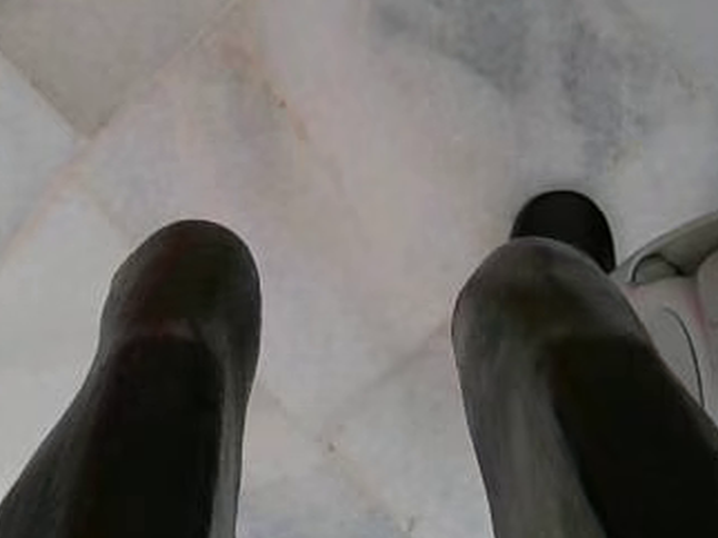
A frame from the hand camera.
Compute the depth of the spot at (198, 107) in camera coordinates. Report lengths in centimetres.
Answer: 64.1 cm
How far off is the spot at (379, 1) from whoever took this picture, in centimetres?
Answer: 62.8 cm
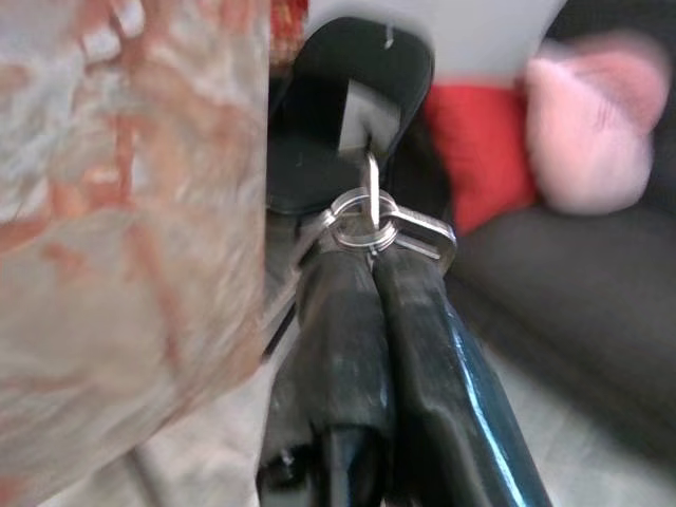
Compute the depth of the spot at (227, 433) in camera coordinates. Report lengths in centimetres.
Answer: 86.4 cm
How far off is the spot at (43, 318) from whoever took this picture, in centimetres?
Answer: 41.9 cm
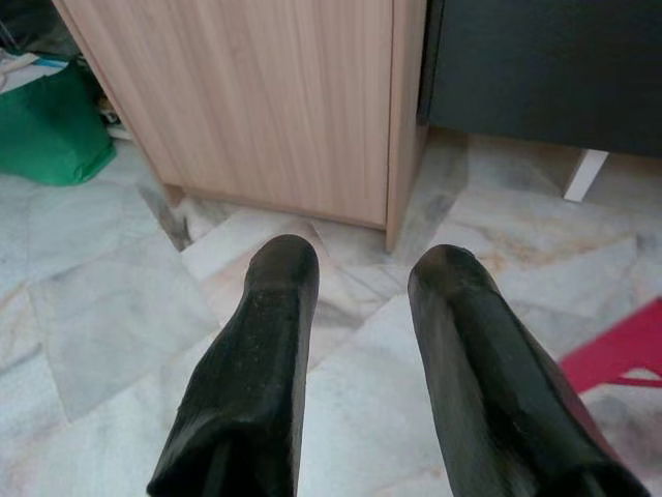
Compute the depth of the spot at (64, 459) in camera coordinates. Report lengths in centimetres.
Answer: 70.9 cm
How far off is the spot at (171, 285) from whoever took this picture, in centimetres?
Answer: 90.7 cm
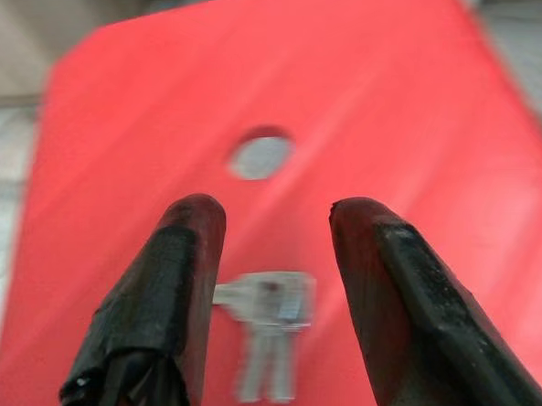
Compute the depth of the spot at (263, 196) in camera coordinates. Report lengths in centimetres.
Answer: 16.7 cm
How far off is the spot at (476, 280) from whoever took this picture, in centimetres?
Answer: 13.5 cm
